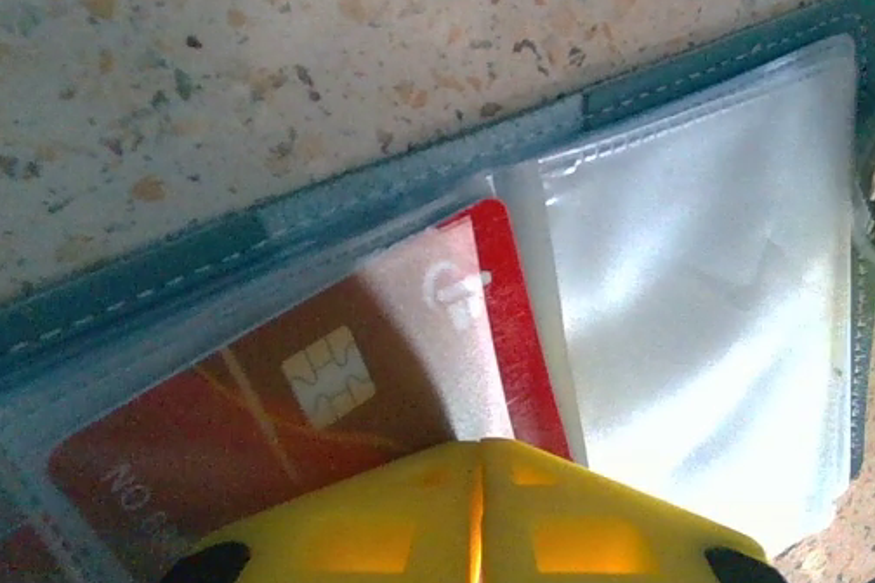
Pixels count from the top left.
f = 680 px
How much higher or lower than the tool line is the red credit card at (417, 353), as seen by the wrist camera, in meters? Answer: Around 0.021 m up, I think.
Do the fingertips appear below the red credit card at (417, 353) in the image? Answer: Yes.
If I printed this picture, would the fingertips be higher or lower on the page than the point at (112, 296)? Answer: In the picture, the fingertips appear lower than the point at (112, 296).
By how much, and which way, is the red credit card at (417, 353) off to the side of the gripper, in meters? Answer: About 0.007 m left, I think.
